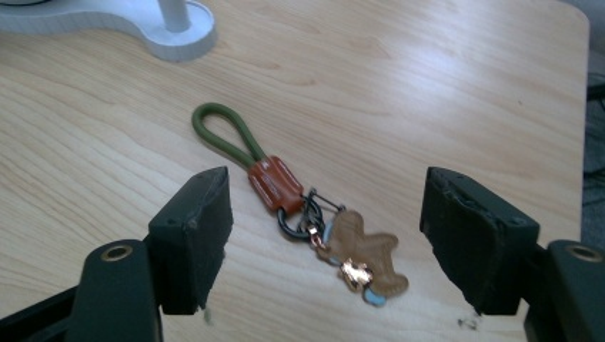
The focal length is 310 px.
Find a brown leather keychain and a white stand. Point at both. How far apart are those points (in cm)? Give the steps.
Brown leather keychain: pixel (354, 251), depth ≈ 18.4 cm
White stand: pixel (173, 24), depth ≈ 24.2 cm
Difference in the image plane ≈ 21.0 cm
Depth difference = 24.2 - 18.4 = 5.8 cm
Straight-line distance = sqrt(difference in the image plane^2 + depth difference^2) = sqrt(21.0^2 + 5.8^2) = 21.8 cm
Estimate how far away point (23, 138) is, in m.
0.206
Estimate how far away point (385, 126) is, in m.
0.237
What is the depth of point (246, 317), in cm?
16.8
